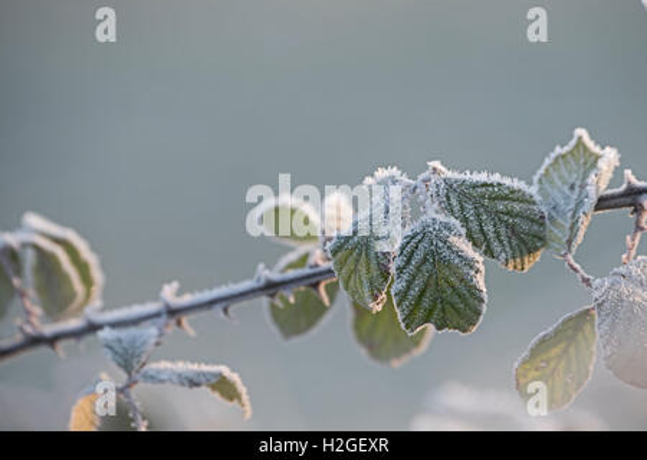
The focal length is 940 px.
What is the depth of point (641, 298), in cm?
28.0
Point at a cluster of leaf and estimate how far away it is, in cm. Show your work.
Location: (154, 374)
Edges: (84, 390), (237, 374)
Size in the image = √((237 − 84)² + (390 − 374)²) = 154 px
Actual size ≈ 5.4 cm
Distance = focal length × actual size / size in the image = 940 × 5.4 / 154 = 33.0 cm
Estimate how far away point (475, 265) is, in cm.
26.8
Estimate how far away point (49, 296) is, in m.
0.399
